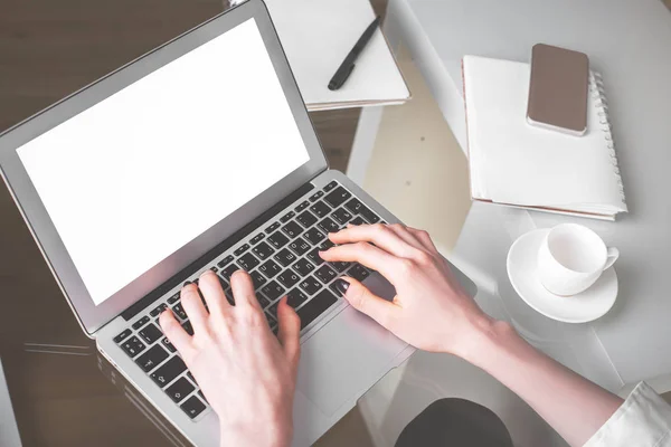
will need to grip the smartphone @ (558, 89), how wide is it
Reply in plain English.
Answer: Somewhere near 6.6 cm.
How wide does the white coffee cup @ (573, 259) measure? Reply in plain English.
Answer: The white coffee cup @ (573, 259): about 7.3 cm.
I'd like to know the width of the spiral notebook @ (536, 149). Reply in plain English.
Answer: Best guess: 17.9 cm.
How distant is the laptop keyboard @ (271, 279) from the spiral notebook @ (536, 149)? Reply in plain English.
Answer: The distance is about 32.8 cm.
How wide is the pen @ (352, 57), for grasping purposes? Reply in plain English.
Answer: Roughly 1.1 cm.
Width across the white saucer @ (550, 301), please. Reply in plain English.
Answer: Approximately 11.3 cm.
